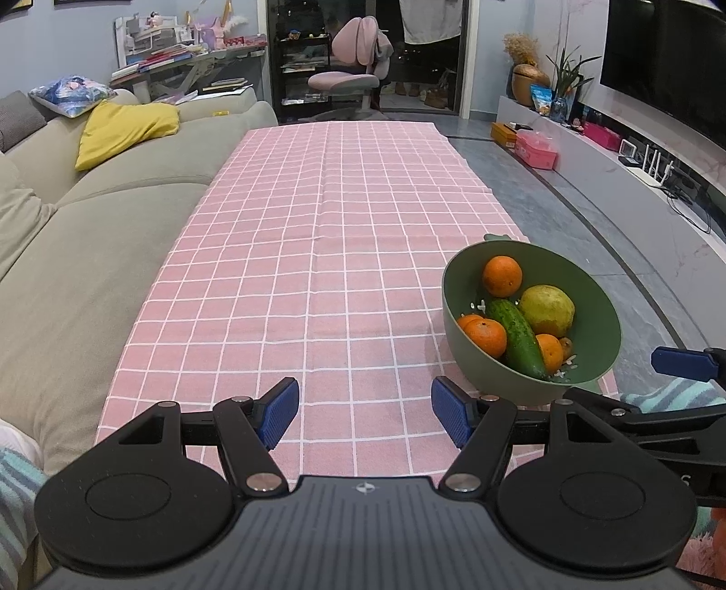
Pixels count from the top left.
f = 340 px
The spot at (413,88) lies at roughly 3.3 meters from the camera.
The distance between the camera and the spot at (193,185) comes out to 0.7 meters.
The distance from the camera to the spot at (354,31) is 1.8 meters.
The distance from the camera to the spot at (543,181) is 1.7 meters.
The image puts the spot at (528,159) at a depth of 1.8 meters.
